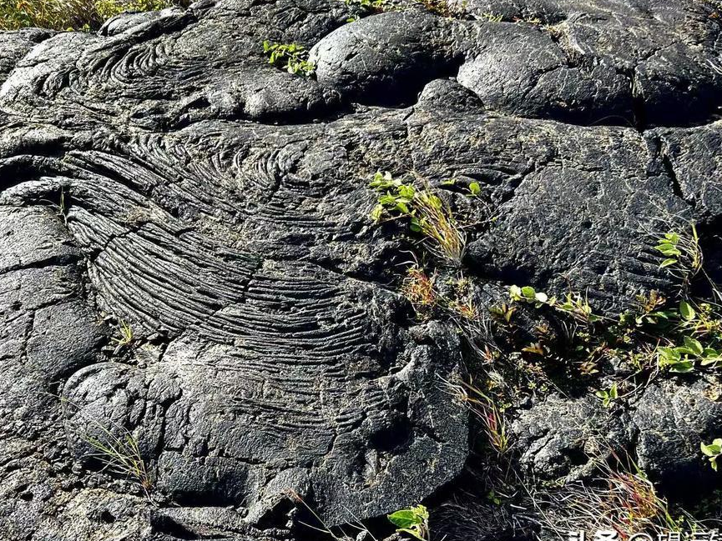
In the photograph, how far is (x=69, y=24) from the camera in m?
5.79

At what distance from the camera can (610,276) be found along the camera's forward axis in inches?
134

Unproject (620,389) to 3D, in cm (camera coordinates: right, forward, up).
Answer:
(110, 317, -51)

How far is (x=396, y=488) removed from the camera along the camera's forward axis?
281 centimetres

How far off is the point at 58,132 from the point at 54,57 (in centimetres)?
82

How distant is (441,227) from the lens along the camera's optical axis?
11.3ft

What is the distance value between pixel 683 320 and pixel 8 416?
2.95 metres

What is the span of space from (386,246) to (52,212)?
1.73 m

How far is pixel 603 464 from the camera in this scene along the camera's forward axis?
2.97 m

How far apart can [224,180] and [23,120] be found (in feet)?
4.32

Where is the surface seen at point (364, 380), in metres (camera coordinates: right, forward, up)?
(0.01, 3.05, -0.47)

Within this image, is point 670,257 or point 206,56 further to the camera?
point 206,56

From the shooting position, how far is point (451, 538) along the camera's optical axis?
280 cm

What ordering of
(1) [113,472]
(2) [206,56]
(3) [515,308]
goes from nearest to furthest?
(1) [113,472] < (3) [515,308] < (2) [206,56]

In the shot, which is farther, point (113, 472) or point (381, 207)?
point (381, 207)

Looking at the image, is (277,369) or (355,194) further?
(355,194)

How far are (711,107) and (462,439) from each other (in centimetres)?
245

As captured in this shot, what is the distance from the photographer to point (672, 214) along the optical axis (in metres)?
3.55

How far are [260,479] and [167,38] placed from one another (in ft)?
9.83

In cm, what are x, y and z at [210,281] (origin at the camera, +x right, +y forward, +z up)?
(-70, 332, -5)

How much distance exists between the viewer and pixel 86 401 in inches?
115

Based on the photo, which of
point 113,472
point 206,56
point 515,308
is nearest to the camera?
point 113,472

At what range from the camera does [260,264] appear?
11.1 feet
